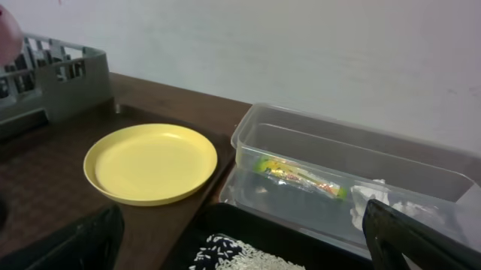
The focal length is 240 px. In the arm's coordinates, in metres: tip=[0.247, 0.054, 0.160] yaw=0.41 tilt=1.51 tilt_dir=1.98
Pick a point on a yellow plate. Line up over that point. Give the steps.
Yellow plate: at (151, 162)
Where the gripper would land: below the picture
Gap right in the picture ≈ -0.121 m
Gap up in the picture ≈ 0.241 m
Picture right, in the arm's axes = (cos(yaw), sin(yaw)) = (cos(0.41), sin(0.41)) = (0.917, 0.399)
Picture up, in the arm's axes = (-sin(yaw), cos(yaw)) = (-0.399, 0.917)
Move = gap right * picture right + gap up * picture up = -0.121 * (0.917, 0.399) + 0.241 * (-0.399, 0.917) = (-0.207, 0.173) m
Target = tip + move = (0.247, 0.054) + (-0.207, 0.173) = (0.040, 0.227) m
Length of the move = sqrt((-0.207)^2 + 0.173^2) = 0.270 m
Lined up to begin with (within 0.02 m)? 0.270 >= 0.02, so no
